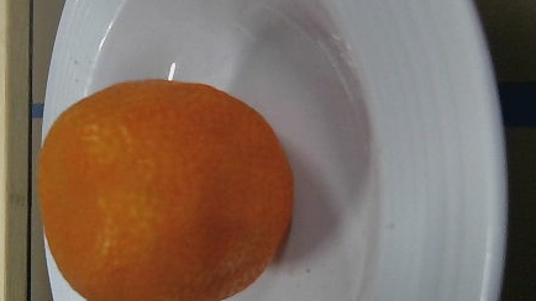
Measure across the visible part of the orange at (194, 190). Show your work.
True size ≈ 7.4 cm
Opposite edges: (42, 216), (290, 175)
Size in the image = √((290 - 42)² + (216 - 175)²) = 251 px
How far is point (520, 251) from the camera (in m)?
0.13
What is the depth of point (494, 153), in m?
0.10
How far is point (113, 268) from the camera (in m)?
0.15
